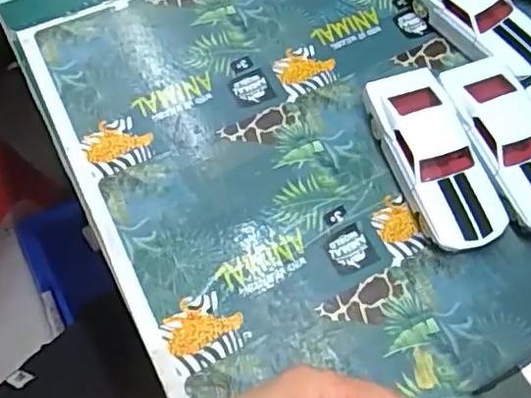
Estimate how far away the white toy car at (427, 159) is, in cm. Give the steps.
Endpoints: (391, 75), (478, 247)
Actual size: about 12.8 cm
Size in pixels = sqrt((478 - 391)^2 + (247 - 75)^2) = 193 px
Focal length: about 610 px
Depth = focal length * actual size / size in pixels = 610 * 12.8 / 193 = 40.5 cm
